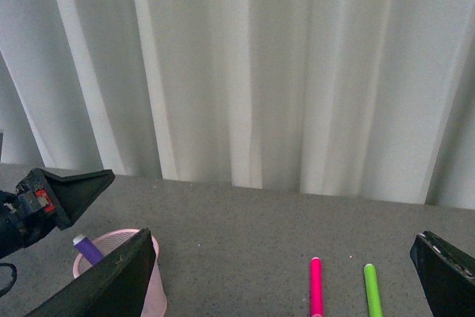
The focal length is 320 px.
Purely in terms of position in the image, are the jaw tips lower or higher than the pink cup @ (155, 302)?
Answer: Higher
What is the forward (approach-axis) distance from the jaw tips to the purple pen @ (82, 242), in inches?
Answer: 7.3 in
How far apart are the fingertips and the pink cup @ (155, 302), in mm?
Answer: 332 mm
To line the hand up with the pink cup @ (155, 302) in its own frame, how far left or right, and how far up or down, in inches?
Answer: Left 4.9 in / down 10.1 in
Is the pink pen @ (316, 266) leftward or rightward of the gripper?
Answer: Right
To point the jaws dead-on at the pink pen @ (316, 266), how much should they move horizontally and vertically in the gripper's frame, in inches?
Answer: Right 3.3 in / down 10.9 in
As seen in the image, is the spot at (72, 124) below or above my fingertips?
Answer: Above
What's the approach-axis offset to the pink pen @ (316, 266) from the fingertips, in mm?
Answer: 247 mm
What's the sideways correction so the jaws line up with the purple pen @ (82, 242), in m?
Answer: Left 0.198 m
